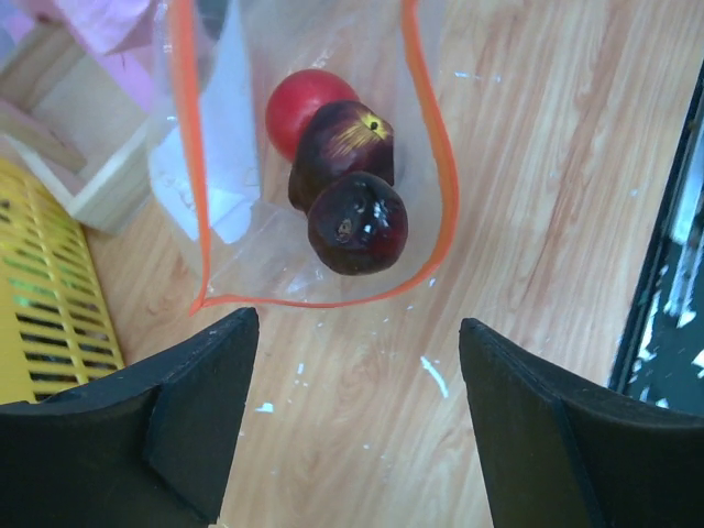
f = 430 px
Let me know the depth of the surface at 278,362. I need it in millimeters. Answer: Its depth is about 353 millimeters.
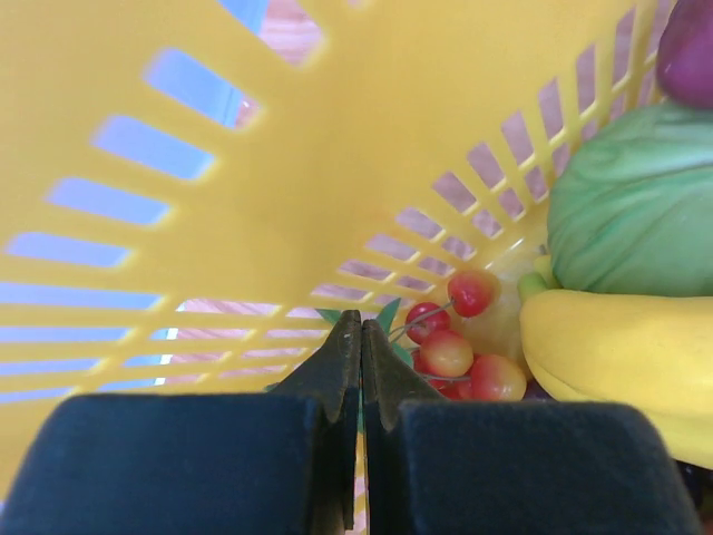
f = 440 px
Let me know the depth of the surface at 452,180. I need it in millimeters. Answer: Its depth is about 156 millimeters.
